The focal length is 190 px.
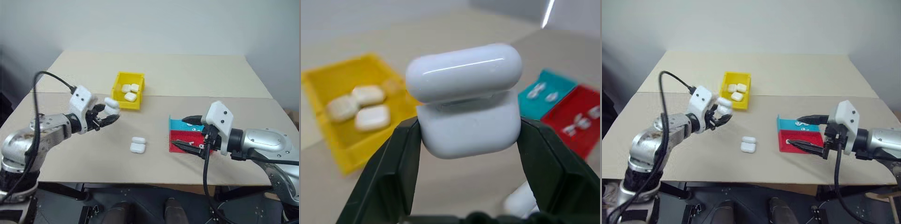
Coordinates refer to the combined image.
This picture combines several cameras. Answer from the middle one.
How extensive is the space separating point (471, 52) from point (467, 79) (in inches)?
0.48

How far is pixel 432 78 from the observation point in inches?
2.84

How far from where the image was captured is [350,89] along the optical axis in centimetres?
32.9

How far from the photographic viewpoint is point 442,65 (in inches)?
2.86

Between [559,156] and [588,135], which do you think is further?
[588,135]

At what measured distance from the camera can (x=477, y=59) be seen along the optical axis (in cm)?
7.2

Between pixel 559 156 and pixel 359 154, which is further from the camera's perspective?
pixel 359 154

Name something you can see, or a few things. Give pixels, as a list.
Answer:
- white case [467,100]

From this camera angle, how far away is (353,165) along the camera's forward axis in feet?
0.664

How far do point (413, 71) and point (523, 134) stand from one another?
6.0cm

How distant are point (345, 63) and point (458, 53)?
30.2 cm

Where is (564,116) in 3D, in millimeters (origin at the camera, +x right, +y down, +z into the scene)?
(184, 5, 296)

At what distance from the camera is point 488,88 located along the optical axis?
0.075 m

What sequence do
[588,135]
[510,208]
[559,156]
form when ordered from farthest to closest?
[588,135], [510,208], [559,156]

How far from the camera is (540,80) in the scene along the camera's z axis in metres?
0.361

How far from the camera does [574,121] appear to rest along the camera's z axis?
28.3 cm

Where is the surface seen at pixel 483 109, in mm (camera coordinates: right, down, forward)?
(15, -2, 85)
